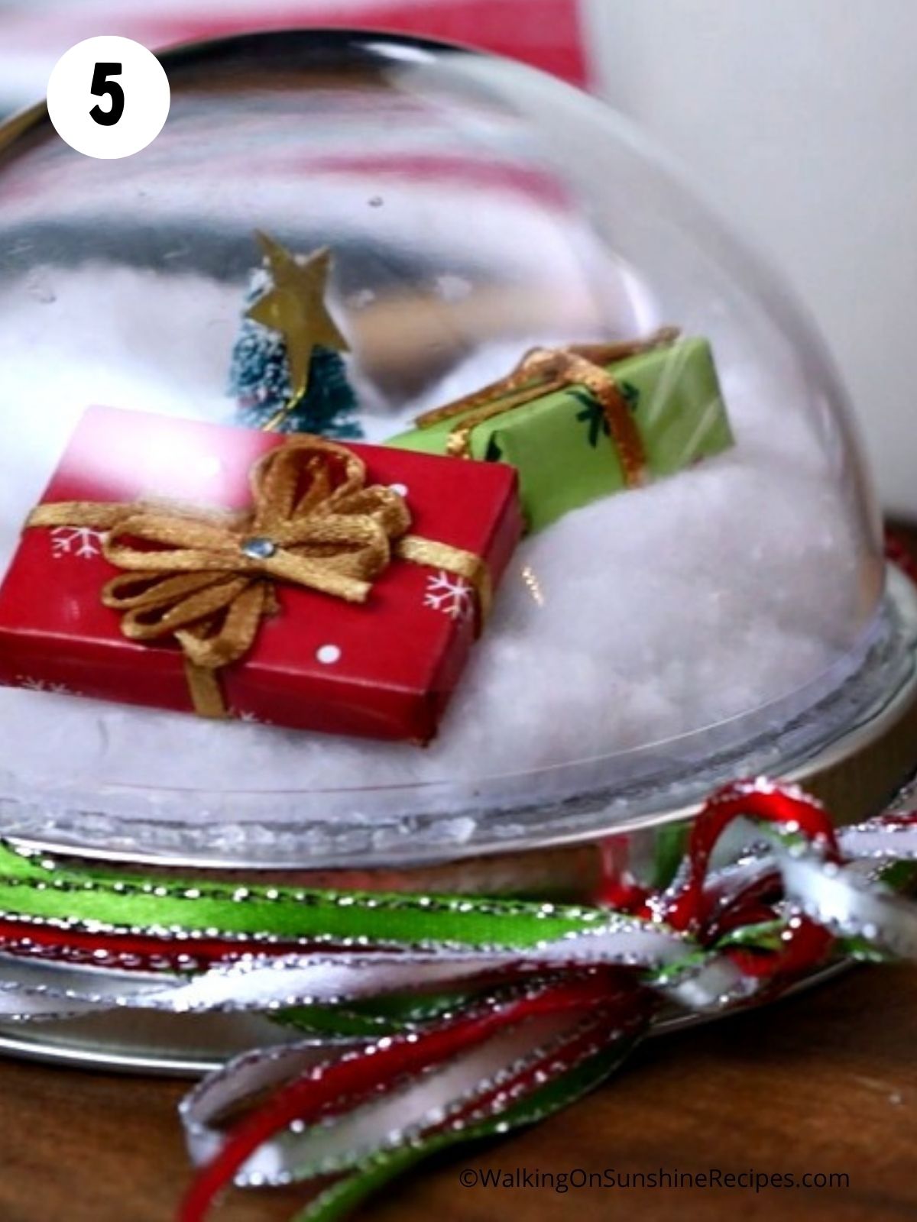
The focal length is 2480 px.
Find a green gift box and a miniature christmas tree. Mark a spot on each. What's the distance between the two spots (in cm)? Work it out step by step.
Green gift box: pixel (584, 423), depth ≈ 21.6 cm
Miniature christmas tree: pixel (291, 351), depth ≈ 21.9 cm
Offset across the image ≈ 2.7 cm
Depth offset = 21.9 - 21.6 = 0.3 cm
Distance = sqrt(offset across the image^2 + depth offset^2) = sqrt(2.7^2 + 0.3^2) = 2.7 cm
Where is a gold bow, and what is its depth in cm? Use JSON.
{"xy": [254, 553], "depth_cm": 20.2}
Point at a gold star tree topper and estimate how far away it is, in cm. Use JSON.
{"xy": [297, 307], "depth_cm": 22.0}
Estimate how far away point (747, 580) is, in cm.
21.7
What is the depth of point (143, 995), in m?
0.200
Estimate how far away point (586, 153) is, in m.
0.236
